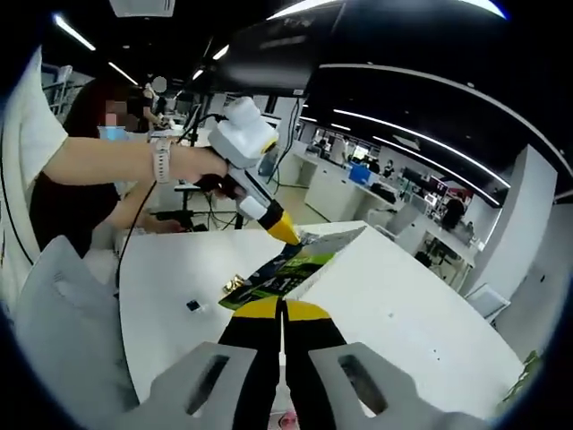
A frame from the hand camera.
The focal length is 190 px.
Q1. Is pixel (355, 63) or is pixel (295, 191) the farther one from the camera? Use a full sentence.
A1. Out of pixel (355, 63) and pixel (295, 191), the one further from the camera is pixel (295, 191).

Q2. Kindly provide the distance between pixel (288, 225) and pixel (350, 136). Answer in feet. Use a full sentence.
A2. The vector from pixel (288, 225) to pixel (350, 136) has a length of 17.8 feet.

Q3. From this vantage point, how far off is pixel (372, 149)? Answer in feet. Use a full sentence.
A3. Pixel (372, 149) has a depth from the camera of 15.5 feet.

Q4. Pixel (419, 134) is how far from the camera? Answer in feet. Use a full sentence.
A4. Looking through the camera, pixel (419, 134) is about 11.3 feet away.

Q5. Which is farther away in this picture, pixel (409, 174) or pixel (350, 136)? Use a full sentence.
A5. Of pixel (409, 174) and pixel (350, 136), the one farther from the camera is pixel (350, 136).

Q6. If I'm looking through this camera, how far away is pixel (288, 225)? Answer in feet. Use a full sentence.
A6. Pixel (288, 225) lies at roughly 0.8 feet from the camera.

